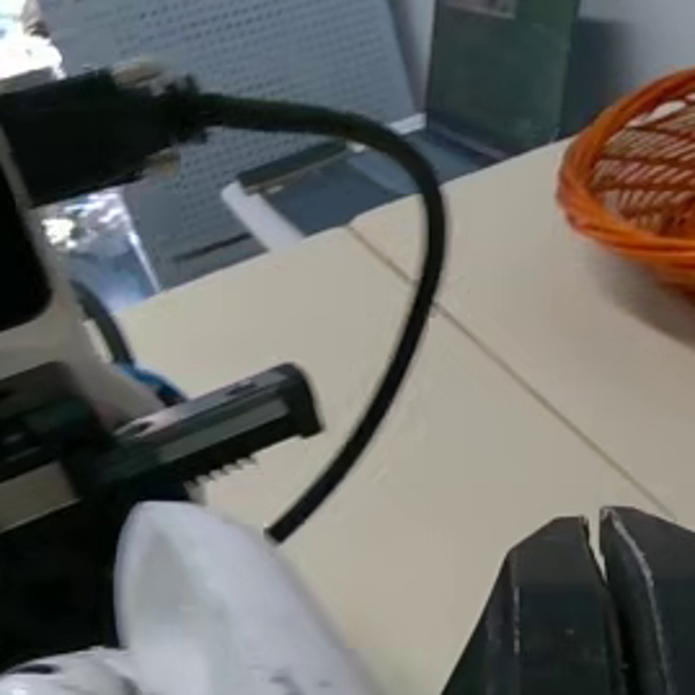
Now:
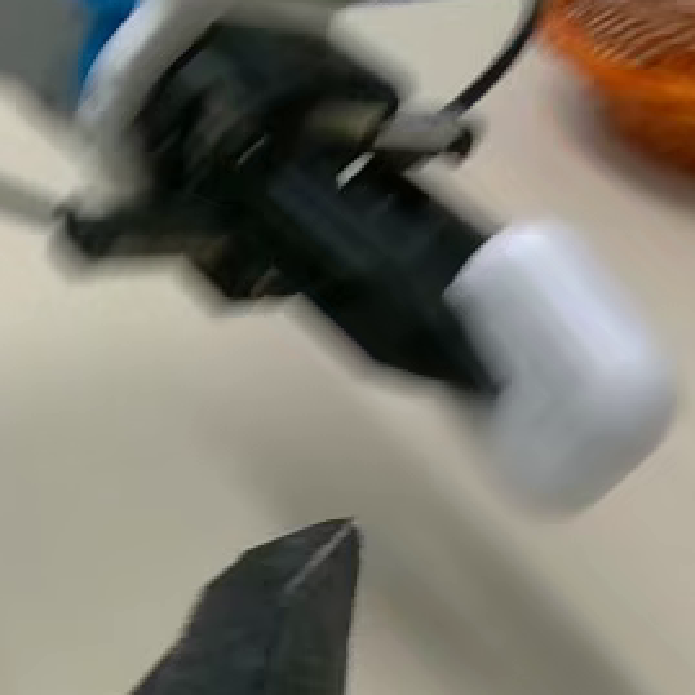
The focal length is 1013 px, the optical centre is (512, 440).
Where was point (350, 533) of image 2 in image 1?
on the gripper
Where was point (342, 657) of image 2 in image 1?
on the gripper
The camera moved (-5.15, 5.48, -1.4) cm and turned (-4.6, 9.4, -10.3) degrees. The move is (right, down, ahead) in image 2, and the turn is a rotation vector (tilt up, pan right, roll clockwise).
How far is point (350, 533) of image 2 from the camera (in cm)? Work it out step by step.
In image 1: it moves with the camera, so can't triangulate
Depth ≈ 9.8 cm
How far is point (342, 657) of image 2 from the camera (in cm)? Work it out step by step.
In image 1: it moves with the camera, so can't triangulate
Depth ≈ 9.0 cm
